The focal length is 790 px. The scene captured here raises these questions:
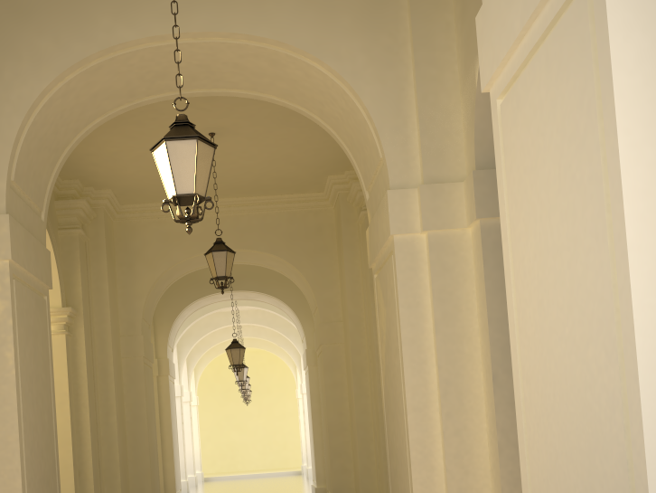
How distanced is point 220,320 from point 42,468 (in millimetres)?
21889

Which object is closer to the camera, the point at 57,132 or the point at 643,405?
the point at 643,405

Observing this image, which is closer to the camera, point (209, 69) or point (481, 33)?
point (481, 33)

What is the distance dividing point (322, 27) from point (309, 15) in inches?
6.5

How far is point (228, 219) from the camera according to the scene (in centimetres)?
1634

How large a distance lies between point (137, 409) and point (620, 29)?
13.6 m

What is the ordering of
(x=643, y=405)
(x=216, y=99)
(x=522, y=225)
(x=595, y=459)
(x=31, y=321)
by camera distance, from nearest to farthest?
(x=643, y=405) → (x=595, y=459) → (x=522, y=225) → (x=31, y=321) → (x=216, y=99)

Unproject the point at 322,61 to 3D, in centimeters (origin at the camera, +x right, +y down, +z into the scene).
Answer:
(-7, -171, 803)

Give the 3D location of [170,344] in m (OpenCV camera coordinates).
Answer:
(-4.15, 2.52, 20.61)

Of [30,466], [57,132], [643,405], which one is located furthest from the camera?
[57,132]

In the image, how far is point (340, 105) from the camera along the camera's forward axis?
335 inches

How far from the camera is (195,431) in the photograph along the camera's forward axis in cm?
3567

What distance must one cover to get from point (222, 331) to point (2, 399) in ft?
86.1

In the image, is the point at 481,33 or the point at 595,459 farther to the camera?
the point at 481,33

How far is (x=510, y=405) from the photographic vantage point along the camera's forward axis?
22.9ft

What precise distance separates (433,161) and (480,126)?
0.53 meters

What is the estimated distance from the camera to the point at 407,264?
762 cm

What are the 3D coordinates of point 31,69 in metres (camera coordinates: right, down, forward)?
(-2.79, -1.64, 7.76)

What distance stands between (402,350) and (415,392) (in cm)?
41

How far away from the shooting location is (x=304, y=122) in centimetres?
1291

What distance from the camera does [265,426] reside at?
41327 millimetres

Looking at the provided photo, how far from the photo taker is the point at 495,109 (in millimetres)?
4574

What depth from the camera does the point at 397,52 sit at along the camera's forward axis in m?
8.10
